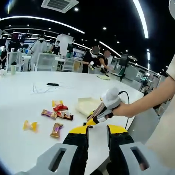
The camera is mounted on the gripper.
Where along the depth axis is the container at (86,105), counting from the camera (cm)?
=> 52.2 cm
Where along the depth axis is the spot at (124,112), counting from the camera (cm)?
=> 26.1 cm
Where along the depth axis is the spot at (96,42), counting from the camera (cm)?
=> 486.7 cm
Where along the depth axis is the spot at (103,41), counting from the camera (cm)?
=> 464.0 cm
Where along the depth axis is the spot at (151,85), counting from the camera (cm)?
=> 383.1 cm
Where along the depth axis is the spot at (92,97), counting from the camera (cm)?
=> 67.0 cm
